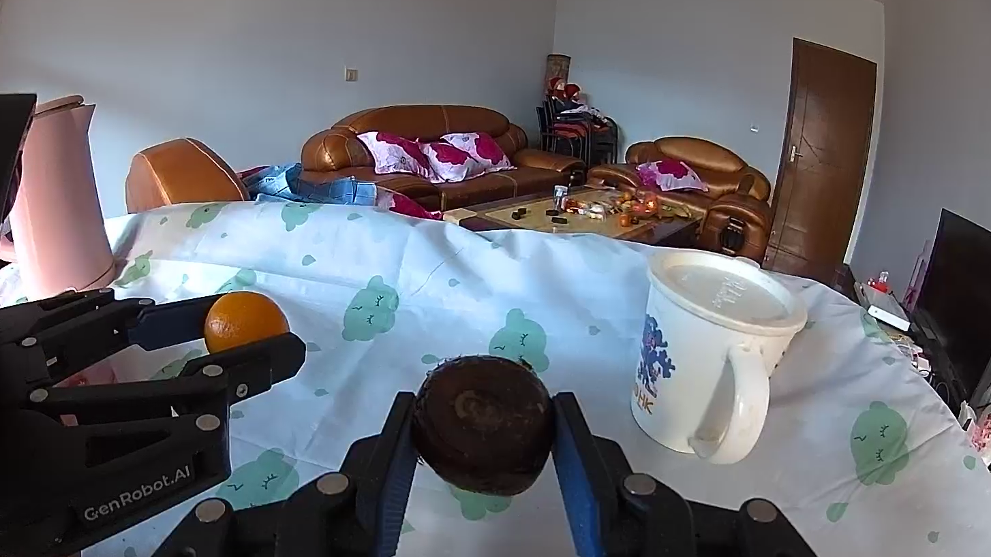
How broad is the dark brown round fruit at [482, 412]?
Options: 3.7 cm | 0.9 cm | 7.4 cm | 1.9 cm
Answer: 3.7 cm
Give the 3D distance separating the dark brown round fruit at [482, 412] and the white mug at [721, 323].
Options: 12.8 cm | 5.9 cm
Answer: 12.8 cm
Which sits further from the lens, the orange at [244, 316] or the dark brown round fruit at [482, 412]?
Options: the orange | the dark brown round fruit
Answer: the orange
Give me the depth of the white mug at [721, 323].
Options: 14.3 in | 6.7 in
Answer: 6.7 in
